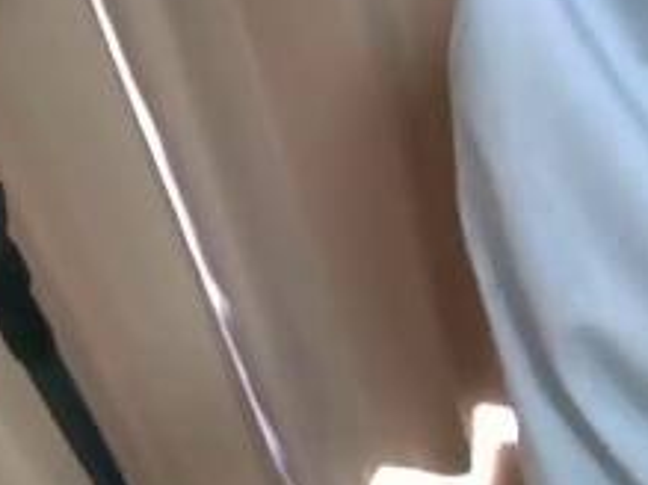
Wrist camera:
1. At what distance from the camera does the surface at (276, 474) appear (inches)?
The surface at (276, 474) sits about 41.4 in away.
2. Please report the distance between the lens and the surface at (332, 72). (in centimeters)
Maybe 81.3 cm.
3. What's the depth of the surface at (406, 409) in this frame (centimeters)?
Around 111.8 cm.
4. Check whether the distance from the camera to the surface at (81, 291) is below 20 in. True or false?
false
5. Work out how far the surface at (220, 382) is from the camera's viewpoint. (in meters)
Around 0.936 m.
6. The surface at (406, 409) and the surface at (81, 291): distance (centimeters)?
Somewhere around 45.2 cm.
